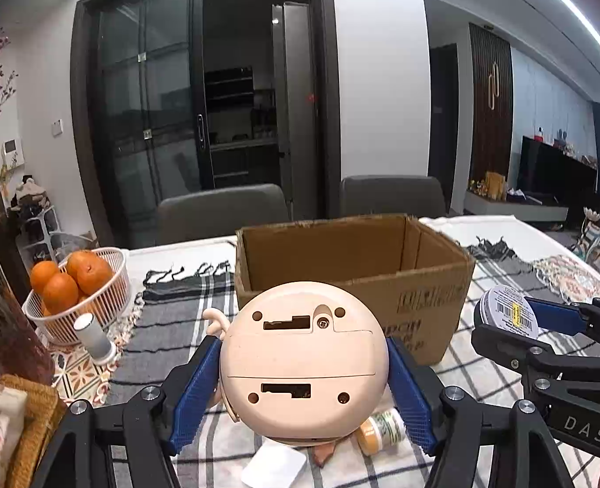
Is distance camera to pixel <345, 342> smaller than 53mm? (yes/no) No
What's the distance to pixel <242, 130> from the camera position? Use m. 3.244m
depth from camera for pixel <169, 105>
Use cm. 127.3cm
